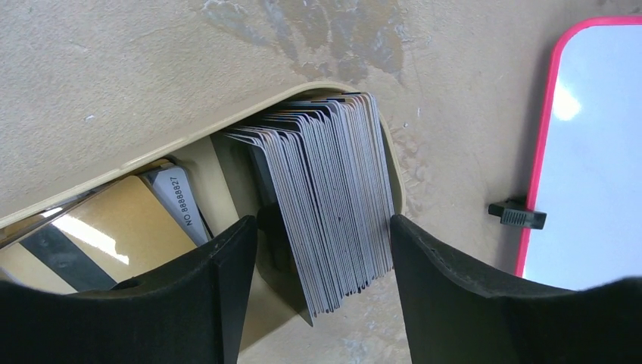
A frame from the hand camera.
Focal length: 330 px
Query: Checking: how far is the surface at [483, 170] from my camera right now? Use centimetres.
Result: ~25.9 centimetres
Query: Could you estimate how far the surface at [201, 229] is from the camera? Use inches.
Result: ~6.2 inches
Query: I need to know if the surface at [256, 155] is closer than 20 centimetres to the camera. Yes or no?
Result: Yes
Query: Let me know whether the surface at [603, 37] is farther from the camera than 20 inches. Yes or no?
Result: No
